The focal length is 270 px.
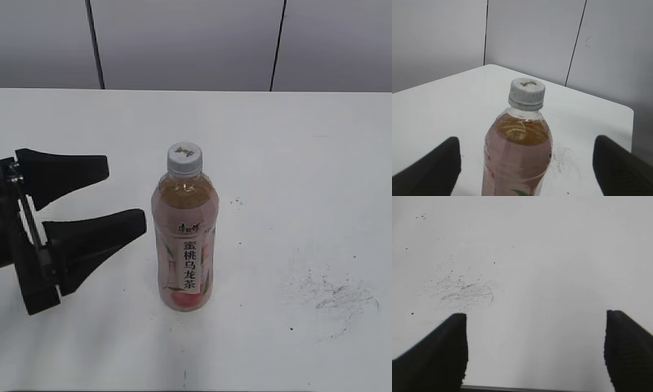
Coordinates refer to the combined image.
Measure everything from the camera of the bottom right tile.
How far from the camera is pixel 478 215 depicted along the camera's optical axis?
491 mm

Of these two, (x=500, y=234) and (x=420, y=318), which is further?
(x=500, y=234)

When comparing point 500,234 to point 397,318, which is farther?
point 500,234

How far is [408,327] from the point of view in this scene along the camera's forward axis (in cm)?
37.5

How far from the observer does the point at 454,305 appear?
0.391m

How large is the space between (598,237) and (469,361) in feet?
0.933

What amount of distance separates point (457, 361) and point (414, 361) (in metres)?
0.027

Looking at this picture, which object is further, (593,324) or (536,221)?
(536,221)

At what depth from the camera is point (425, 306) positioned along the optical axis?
0.391 m

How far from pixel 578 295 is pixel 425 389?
1.085 ft

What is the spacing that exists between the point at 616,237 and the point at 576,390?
26.2 centimetres

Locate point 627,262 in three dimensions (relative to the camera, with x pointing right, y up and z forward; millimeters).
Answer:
(166, 50, 425)

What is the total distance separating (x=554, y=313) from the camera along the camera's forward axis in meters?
0.380

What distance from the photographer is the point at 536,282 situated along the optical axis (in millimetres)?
409

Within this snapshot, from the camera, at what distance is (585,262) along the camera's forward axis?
427 millimetres

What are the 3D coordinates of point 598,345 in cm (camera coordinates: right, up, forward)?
(9.8, -6.7, 35.3)

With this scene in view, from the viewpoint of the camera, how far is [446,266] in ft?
1.406
